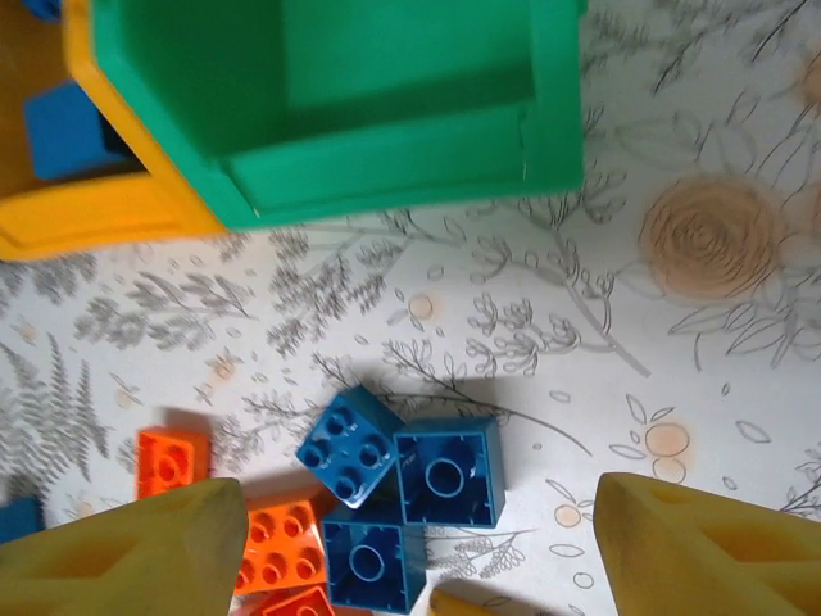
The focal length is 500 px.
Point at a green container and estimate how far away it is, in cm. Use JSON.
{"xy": [298, 109], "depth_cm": 19.6}
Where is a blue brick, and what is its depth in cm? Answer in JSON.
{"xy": [349, 449], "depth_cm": 17.9}
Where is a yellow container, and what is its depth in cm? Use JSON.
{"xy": [46, 218], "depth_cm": 19.4}
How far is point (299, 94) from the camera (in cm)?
19.6
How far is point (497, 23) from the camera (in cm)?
17.1
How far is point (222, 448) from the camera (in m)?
0.22
